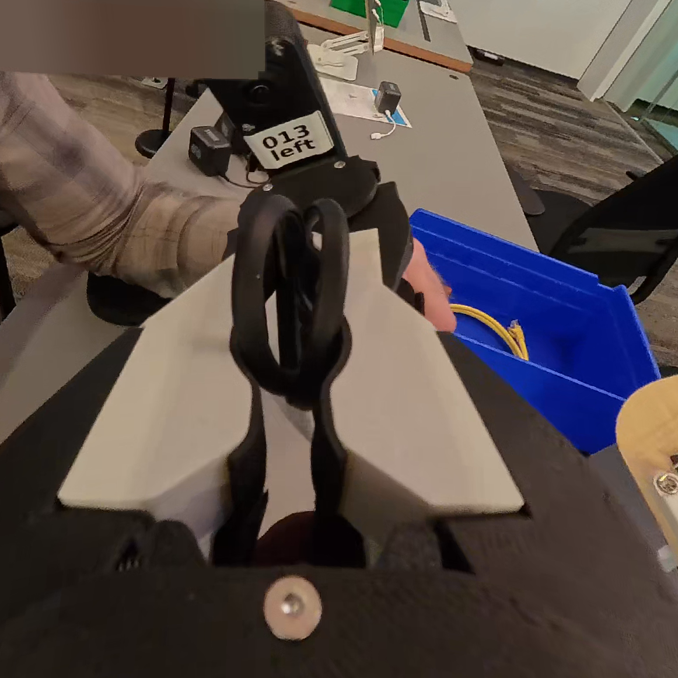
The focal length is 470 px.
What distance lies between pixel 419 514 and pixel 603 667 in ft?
0.075

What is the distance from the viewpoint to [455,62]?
1.620 m

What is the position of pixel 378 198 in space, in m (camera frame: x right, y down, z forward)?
(0.017, -0.068, 0.217)

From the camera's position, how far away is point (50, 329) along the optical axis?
1.456 ft

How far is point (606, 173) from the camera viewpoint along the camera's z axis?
3323mm

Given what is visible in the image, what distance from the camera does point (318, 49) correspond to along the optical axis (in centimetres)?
135.5

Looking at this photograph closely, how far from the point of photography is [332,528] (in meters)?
0.388

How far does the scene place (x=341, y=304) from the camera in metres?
0.100

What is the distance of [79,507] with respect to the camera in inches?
2.47

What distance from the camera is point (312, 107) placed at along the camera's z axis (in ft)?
0.673

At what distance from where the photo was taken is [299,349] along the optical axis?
0.122 meters

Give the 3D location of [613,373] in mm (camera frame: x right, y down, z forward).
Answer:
(311, 31, 592)

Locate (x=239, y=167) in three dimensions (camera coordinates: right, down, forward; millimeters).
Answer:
(-191, -329, 829)

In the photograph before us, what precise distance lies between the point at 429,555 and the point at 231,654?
26mm
